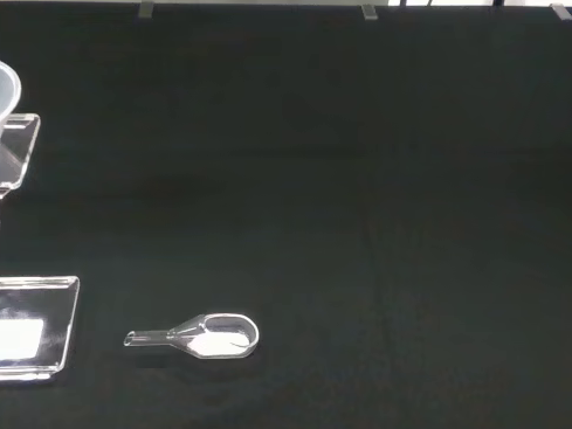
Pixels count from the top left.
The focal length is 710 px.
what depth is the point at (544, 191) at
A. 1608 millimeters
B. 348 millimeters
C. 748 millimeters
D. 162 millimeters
C
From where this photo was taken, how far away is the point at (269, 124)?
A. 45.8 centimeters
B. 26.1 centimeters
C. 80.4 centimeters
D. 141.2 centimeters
C
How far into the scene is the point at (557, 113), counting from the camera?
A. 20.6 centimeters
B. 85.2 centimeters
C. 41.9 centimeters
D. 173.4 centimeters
B
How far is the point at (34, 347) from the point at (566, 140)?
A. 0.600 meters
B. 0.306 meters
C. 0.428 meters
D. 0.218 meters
A
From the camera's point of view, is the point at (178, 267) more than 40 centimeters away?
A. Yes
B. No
A
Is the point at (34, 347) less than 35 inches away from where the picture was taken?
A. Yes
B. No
A
